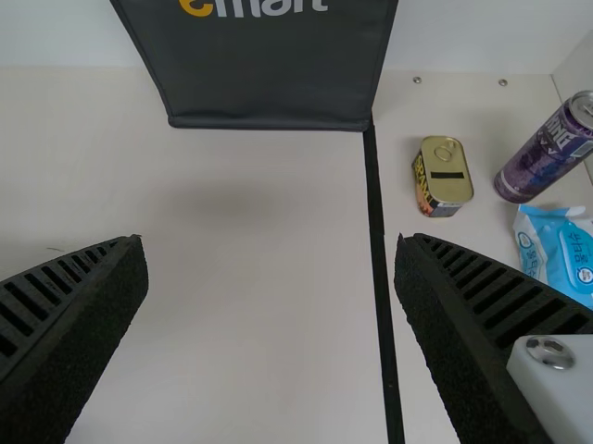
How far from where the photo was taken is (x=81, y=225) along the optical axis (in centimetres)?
47.2

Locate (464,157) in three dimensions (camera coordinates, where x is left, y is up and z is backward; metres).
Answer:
(-0.217, 0.083, -0.469)

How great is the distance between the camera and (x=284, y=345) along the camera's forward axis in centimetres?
41.3

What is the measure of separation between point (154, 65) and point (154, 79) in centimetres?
2.4

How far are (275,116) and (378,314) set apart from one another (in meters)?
0.305

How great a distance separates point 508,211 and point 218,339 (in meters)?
0.411

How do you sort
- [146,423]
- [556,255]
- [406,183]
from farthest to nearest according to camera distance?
[406,183], [556,255], [146,423]

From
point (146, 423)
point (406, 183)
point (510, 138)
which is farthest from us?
point (510, 138)

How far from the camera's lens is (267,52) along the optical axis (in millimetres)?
424

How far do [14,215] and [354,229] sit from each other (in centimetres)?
45.0

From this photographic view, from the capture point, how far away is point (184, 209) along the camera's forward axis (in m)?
0.483

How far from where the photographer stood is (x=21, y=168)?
0.507 m

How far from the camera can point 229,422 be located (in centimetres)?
38.0

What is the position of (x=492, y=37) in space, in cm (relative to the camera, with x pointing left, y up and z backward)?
(-29.2, 27.6, -53.8)

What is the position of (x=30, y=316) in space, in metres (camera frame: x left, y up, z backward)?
(0.056, -0.020, -0.075)

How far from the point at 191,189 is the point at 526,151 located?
0.426 meters

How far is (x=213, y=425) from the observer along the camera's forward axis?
378 mm

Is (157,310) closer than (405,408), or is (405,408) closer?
(405,408)

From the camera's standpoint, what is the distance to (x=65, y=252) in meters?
0.458

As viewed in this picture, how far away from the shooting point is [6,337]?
0.070 meters

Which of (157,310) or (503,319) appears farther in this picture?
(157,310)

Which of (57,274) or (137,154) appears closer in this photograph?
(57,274)

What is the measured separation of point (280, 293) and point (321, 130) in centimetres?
24.9
